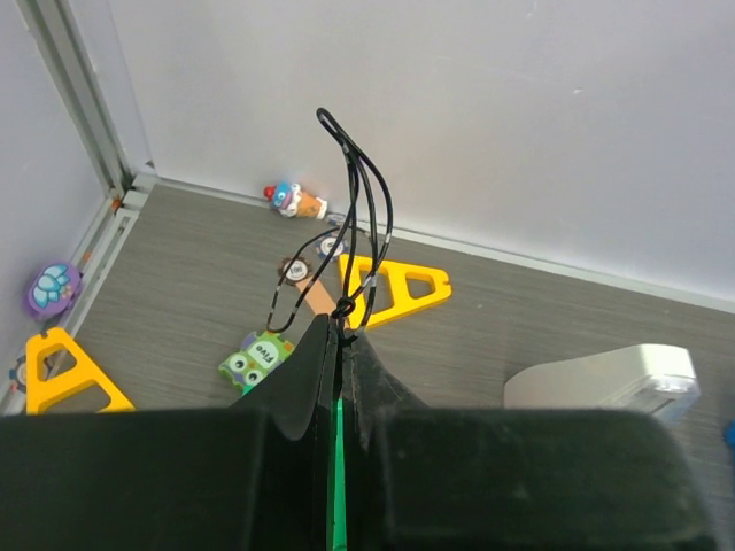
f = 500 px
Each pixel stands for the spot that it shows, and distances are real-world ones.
<question>Checking: how far is the spot at (x=512, y=473) from the spot at (x=722, y=317)?</question>
<answer>75.2 cm</answer>
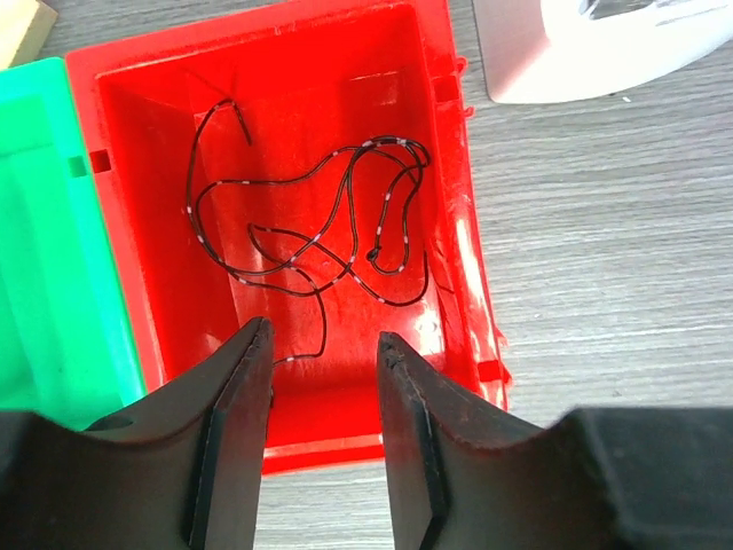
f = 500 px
<question>Checking: how far is the spot at (x=659, y=338) from the spot at (x=127, y=189)?</question>
<answer>23.5 cm</answer>
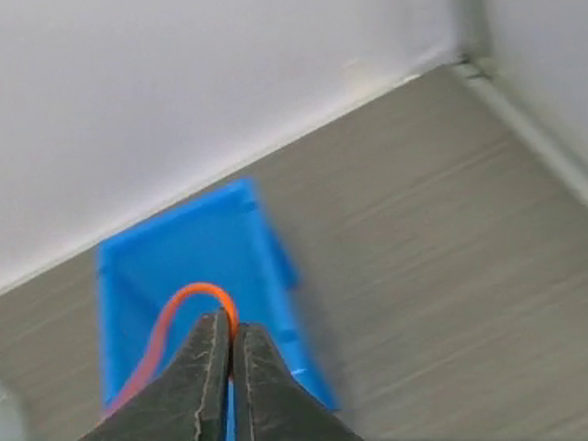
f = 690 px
<question>Checking: how far is the spot at (x=109, y=395) from the spot at (x=234, y=230)?</question>
<answer>18.9 cm</answer>
